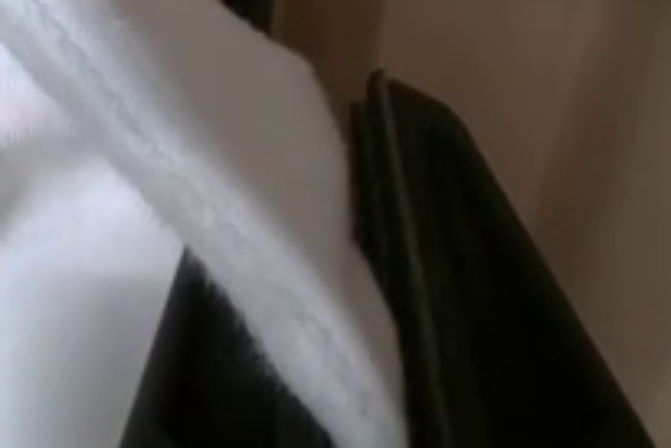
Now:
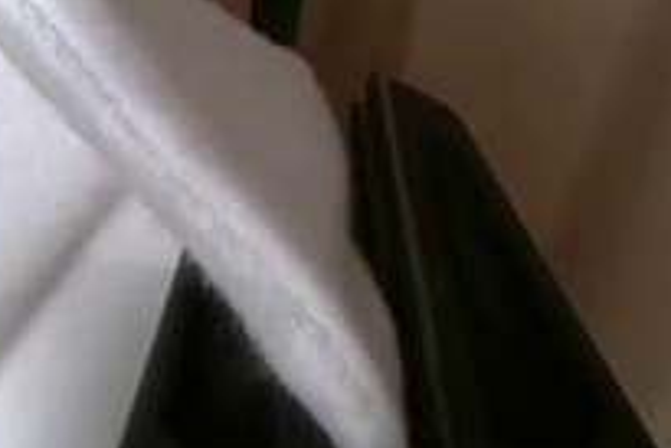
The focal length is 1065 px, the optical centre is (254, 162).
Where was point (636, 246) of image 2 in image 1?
[593, 299]
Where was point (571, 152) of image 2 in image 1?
[525, 209]
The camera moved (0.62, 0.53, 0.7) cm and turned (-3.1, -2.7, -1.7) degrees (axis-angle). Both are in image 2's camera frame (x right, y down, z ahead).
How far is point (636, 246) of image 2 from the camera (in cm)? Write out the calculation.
Match in image 1: (593, 299)
Lens distortion: small
Corrected for the turn = (593, 299) rotated by (3.1, 2.7, 1.7) degrees = (644, 253)
Parallax in x = 644 − 636 = 8 px, too small to triangulate
Estimated depth ≈ 68.8 cm
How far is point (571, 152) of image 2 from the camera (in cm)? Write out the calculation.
Match in image 1: (525, 209)
Lens distortion: small
Corrected for the turn = (525, 209) rotated by (3.1, 2.7, 1.7) degrees = (578, 160)
Parallax in y = 160 − 152 = 8 px, too small to triangulate
Estimated depth ≈ 67.1 cm
